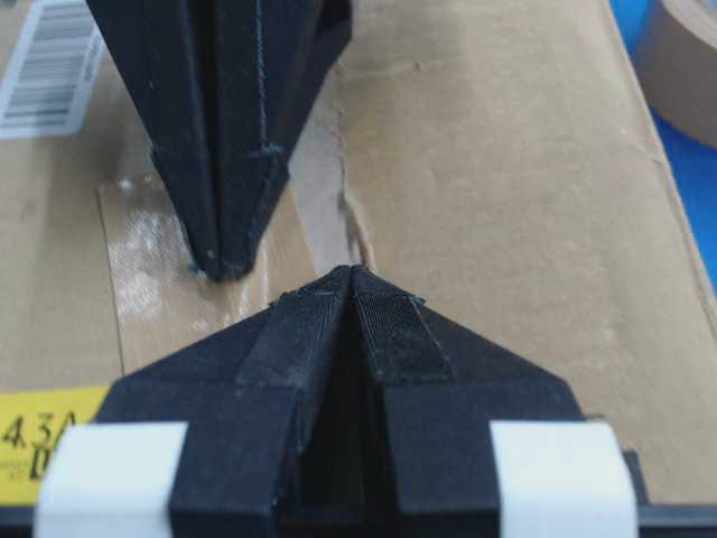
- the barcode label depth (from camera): 19.2 centimetres
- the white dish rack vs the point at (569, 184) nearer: no white dish rack visible
